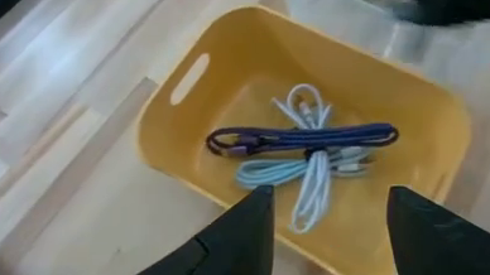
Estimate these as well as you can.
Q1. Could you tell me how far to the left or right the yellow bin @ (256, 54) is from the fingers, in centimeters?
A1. 4.5 cm to the left

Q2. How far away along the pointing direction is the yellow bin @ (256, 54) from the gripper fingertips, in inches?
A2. 10.4 in

